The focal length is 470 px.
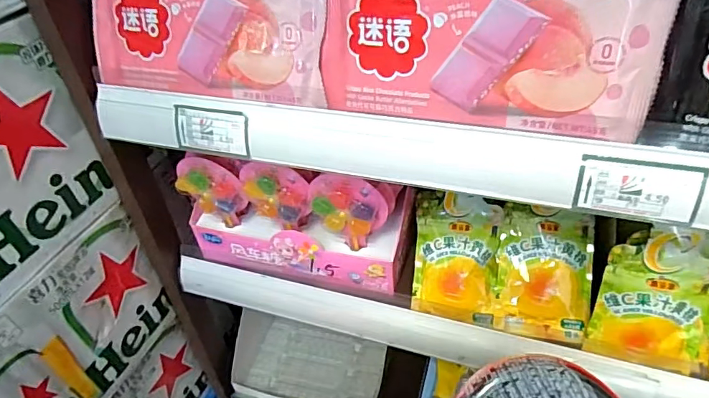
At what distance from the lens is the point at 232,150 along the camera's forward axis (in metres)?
0.355

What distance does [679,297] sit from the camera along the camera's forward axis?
343 millimetres

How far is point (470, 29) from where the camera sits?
0.268m

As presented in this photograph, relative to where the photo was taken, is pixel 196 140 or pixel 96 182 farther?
pixel 96 182

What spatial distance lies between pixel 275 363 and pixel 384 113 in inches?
19.09

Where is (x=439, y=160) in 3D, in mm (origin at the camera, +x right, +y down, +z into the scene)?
(56, -25, 308)

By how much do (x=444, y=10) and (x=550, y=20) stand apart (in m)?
0.058

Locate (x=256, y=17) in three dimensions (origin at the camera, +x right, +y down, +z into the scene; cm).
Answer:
(-6.6, -12.3, 32.2)

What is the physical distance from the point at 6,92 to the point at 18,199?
8.2cm

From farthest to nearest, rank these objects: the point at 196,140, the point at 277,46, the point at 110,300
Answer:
the point at 110,300 → the point at 196,140 → the point at 277,46

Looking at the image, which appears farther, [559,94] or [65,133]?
[65,133]

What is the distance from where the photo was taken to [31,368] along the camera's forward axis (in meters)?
0.405

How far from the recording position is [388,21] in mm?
284

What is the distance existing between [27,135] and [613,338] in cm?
49.1

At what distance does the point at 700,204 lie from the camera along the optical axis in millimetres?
254

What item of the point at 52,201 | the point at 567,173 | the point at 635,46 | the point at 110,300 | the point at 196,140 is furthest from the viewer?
the point at 110,300

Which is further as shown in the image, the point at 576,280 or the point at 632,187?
the point at 576,280

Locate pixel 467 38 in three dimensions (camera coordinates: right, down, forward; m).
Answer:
(0.065, -0.092, 0.270)

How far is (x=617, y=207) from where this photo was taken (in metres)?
0.270

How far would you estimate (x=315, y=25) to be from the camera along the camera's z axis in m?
0.311

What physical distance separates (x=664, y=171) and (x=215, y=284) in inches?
16.73

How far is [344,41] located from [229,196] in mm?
195

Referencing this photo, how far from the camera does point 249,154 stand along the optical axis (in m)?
0.352
